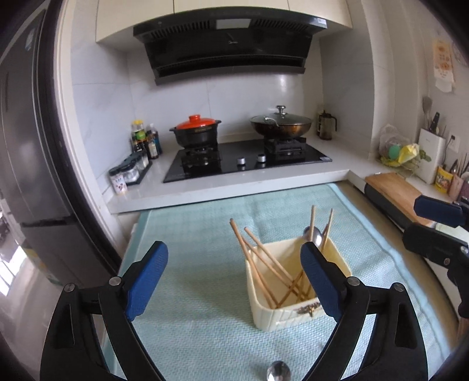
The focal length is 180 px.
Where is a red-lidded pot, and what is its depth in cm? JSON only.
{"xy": [196, 130], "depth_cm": 75.5}
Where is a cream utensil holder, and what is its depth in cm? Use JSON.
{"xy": [281, 314], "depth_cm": 21.6}
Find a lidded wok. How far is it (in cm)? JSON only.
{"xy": [279, 123], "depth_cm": 73.4}
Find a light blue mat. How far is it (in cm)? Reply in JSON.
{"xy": [199, 251], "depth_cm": 47.0}
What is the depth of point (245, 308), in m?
0.323
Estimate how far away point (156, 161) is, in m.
0.957
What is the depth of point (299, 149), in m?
0.850
